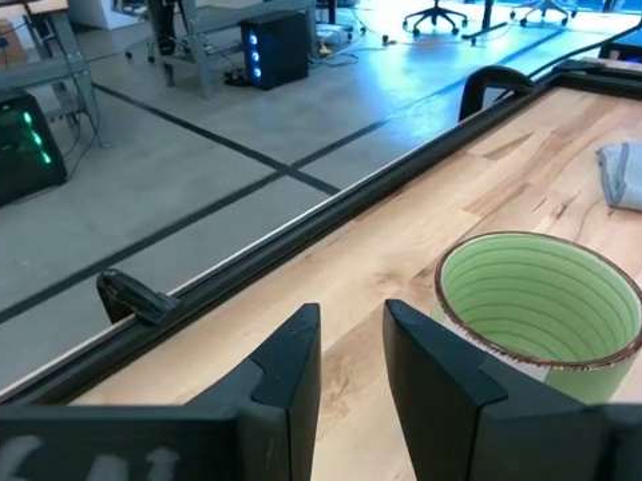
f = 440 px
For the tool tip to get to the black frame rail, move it 156 millimeters left, 119 millimeters down and 152 millimeters forward.
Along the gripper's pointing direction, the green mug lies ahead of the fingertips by 111 millimeters.
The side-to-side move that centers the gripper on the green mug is 114 millimeters right.
